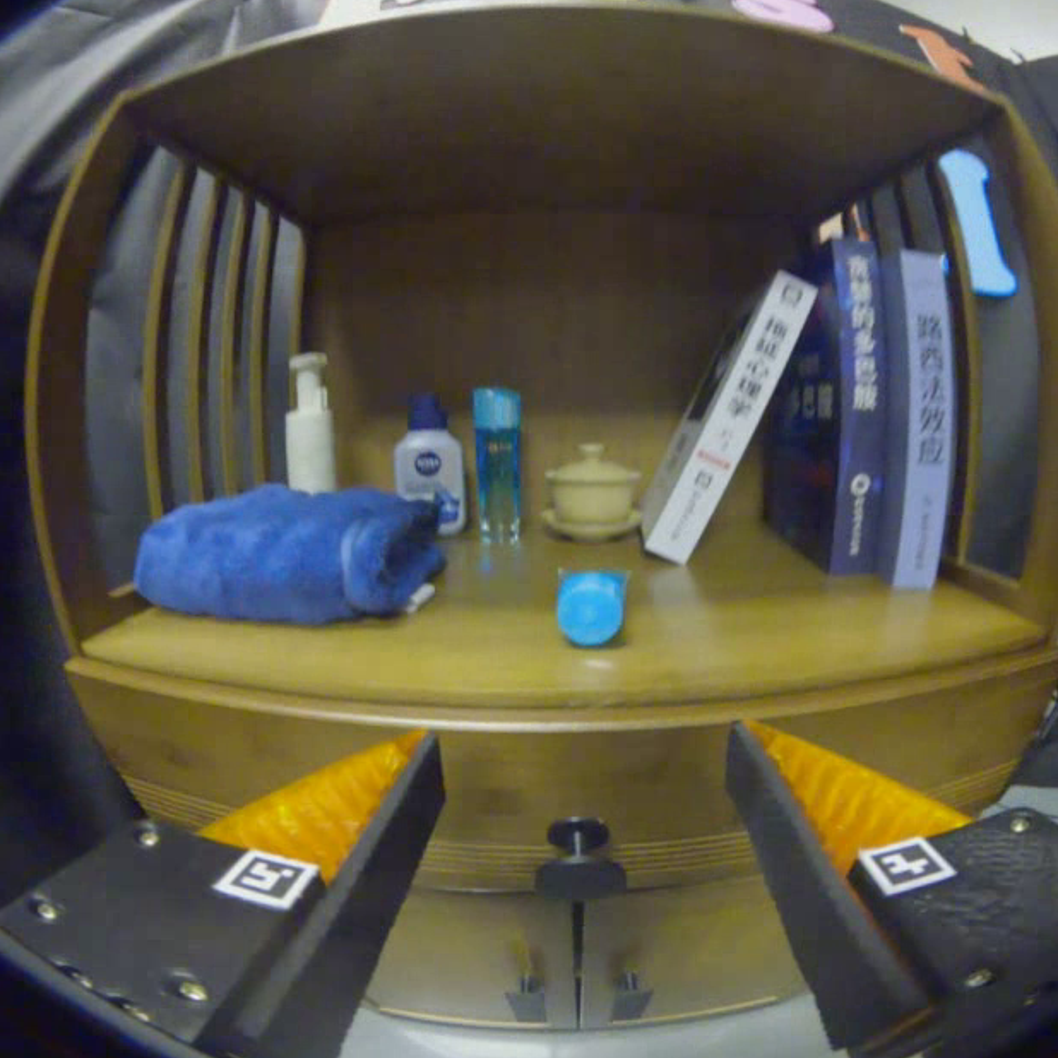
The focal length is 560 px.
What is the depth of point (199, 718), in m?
0.197
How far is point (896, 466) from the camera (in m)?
0.323
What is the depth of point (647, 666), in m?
0.241
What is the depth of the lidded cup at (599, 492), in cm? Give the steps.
Physical size ≈ 7.3 cm
Edges: (546, 491), (636, 494)
Apparent size = √((636 − 546)² + (494 − 491)²) = 90 px
Depth = focal length × physical size ÷ apparent size = 560 × 7.3 ÷ 90 = 45.4 cm
